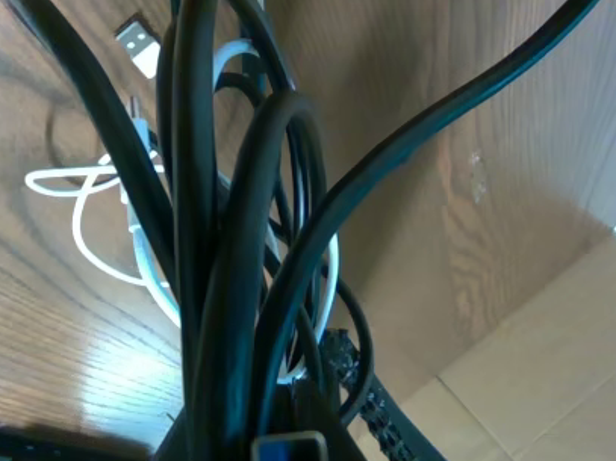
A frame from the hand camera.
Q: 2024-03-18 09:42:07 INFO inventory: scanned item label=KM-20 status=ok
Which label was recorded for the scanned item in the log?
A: KM-20
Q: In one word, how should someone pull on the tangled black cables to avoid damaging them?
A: Gently
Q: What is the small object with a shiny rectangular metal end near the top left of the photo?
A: It is a USB plug.
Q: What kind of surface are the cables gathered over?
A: They are over a brown surface with a wood grain.
Q: Does the silver USB plug at 133,38 or the spot at 515,336 sit farther from the camera?
A: The spot at 515,336
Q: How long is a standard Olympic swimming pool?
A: 50 metres
Q: Compute the depth of the spot at 581,281 in camera coordinates. Use inches.
A: 35.4 inches
